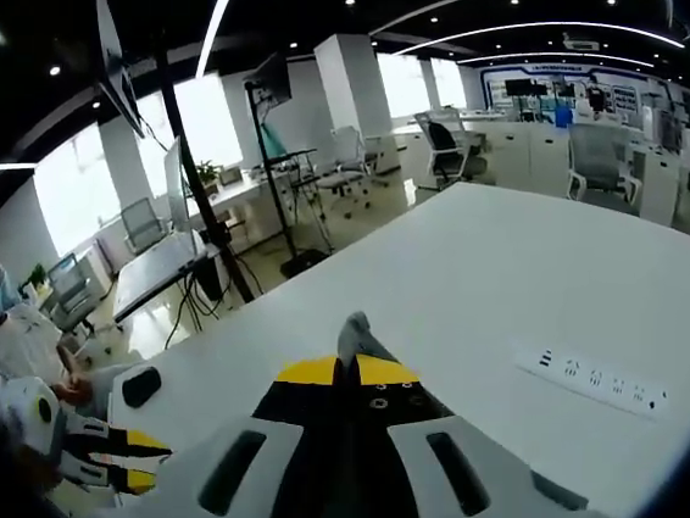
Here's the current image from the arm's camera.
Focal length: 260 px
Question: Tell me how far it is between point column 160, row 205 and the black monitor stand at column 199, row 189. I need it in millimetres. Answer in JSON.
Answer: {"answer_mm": 3928}

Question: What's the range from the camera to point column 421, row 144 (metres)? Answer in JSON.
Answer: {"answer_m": 2.829}

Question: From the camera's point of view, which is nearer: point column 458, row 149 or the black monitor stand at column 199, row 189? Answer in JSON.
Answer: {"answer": "black monitor stand at column 199, row 189"}

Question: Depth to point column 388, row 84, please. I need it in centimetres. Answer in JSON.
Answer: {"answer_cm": 435.8}

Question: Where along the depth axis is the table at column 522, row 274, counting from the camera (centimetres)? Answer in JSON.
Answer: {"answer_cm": 37.9}

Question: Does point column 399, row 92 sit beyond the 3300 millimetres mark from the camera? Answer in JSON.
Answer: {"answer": true}

